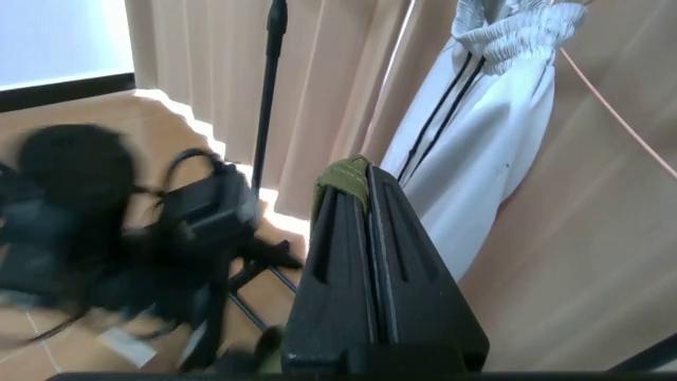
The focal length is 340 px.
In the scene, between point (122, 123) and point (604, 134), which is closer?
point (604, 134)

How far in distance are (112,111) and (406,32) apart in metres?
1.28

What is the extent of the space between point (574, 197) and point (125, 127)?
148.8 cm

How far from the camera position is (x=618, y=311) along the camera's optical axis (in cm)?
70.8

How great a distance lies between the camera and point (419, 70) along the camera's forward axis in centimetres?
68.1

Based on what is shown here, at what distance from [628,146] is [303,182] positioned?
74.3cm

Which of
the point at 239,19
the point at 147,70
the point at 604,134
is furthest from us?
the point at 147,70

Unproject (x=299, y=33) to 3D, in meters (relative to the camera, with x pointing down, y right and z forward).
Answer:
(-0.363, -0.085, 0.790)

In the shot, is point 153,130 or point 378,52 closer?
point 378,52

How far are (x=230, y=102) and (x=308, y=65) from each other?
362 mm

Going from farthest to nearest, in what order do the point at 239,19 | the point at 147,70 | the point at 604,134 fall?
the point at 147,70, the point at 239,19, the point at 604,134

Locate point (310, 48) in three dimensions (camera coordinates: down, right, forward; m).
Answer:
(-0.323, -0.059, 0.778)

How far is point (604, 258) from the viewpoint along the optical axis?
0.67 meters

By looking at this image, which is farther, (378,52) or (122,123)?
(122,123)

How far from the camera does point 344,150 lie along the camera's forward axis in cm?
89.1

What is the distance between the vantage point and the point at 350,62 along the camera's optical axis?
74.9 cm

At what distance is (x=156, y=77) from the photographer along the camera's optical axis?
1.20 meters

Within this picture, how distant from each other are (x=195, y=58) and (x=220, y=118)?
192mm

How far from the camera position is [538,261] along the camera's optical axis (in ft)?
2.48

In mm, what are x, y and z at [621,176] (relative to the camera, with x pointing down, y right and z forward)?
(-24, 497, 590)

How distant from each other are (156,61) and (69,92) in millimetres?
572

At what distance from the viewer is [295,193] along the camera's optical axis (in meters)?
1.06

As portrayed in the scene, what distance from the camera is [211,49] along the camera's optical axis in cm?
96.9
